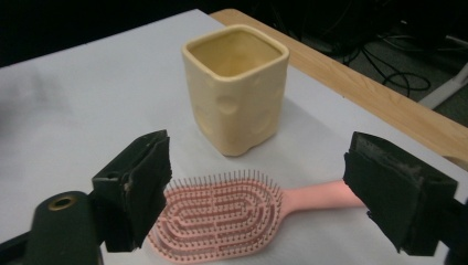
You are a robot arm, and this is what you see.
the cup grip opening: 95mm
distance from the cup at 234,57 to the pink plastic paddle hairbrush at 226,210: 161mm
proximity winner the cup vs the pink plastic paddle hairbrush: the pink plastic paddle hairbrush
